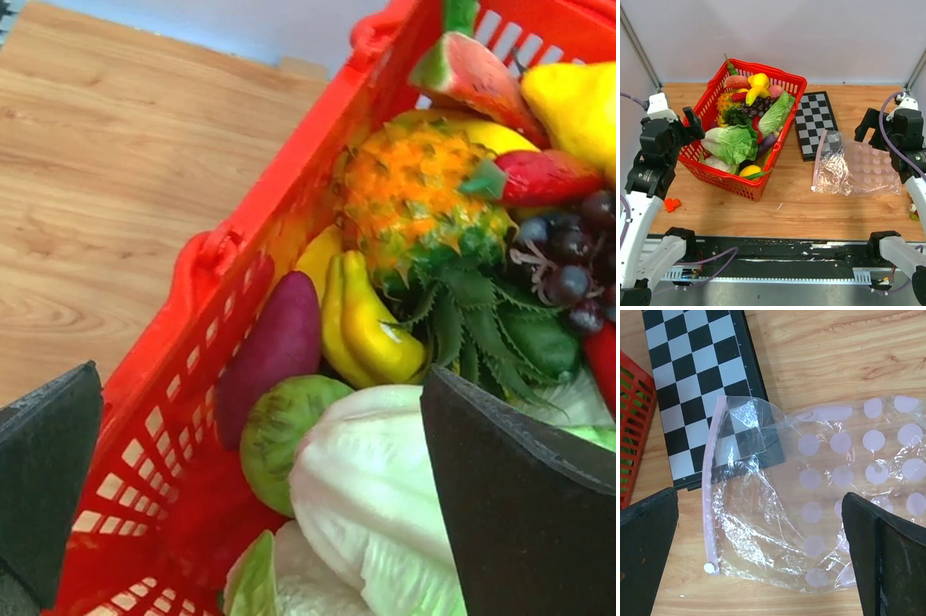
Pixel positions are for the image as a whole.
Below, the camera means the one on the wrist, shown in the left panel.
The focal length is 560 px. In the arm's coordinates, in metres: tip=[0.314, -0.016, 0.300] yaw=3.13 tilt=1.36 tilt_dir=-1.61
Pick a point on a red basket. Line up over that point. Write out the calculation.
Red basket: at (226, 283)
Spot straight below the gripper: (205, 489)
Offset right in the picture ≈ -0.007 m, after correcting for the viewing angle (in raw pixels, the point is right of the landing spot)
Offset up in the picture ≈ 0.058 m
Picture right, in the arm's axes = (cos(yaw), sin(yaw)) = (cos(3.13), sin(3.13)) = (-1.000, 0.012)
Picture up, in the arm's axes = (-sin(yaw), cos(yaw)) = (-0.012, -1.000)
Move = offset right × picture right + offset up × picture up = -0.007 × (-1.000, 0.012) + 0.058 × (-0.012, -1.000) = (0.006, -0.058) m
Goal = tip + move = (0.314, -0.016) + (0.006, -0.058) = (0.320, -0.074) m
Length of the move = √(0.006² + (-0.058)²) = 0.058 m
Lined up to begin with (within 0.02 m)? 0.058 ≥ 0.02, so no
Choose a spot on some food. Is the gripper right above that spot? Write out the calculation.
Food: at (431, 205)
Spot straight below the gripper: (205, 489)
Offset right in the picture ≈ 0.103 m
Offset up in the picture ≈ 0.133 m
Picture right, in the arm's axes = (cos(yaw), sin(yaw)) = (cos(3.13), sin(3.13)) = (-1.000, 0.012)
Picture up, in the arm's axes = (-sin(yaw), cos(yaw)) = (-0.012, -1.000)
Move = offset right × picture right + offset up × picture up = 0.103 × (-1.000, 0.012) + 0.133 × (-0.012, -1.000) = (-0.105, -0.132) m
Goal = tip + move = (0.314, -0.016) + (-0.105, -0.132) = (0.209, -0.148) m
Length of the move = √((-0.105)² + (-0.132)²) = 0.169 m
Lined up (within 0.02 m)? 0.169 ≥ 0.02, so no
